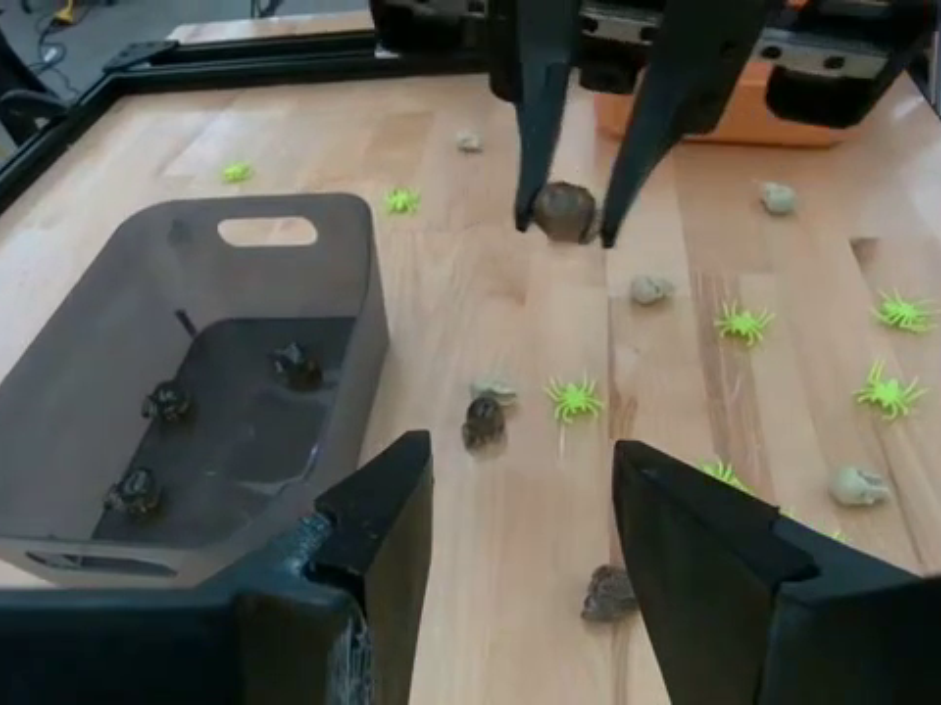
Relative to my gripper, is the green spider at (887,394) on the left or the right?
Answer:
right
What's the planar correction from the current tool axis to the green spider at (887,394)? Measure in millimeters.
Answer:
right by 193 mm, down by 63 mm
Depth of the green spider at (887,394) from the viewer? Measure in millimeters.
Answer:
300 mm
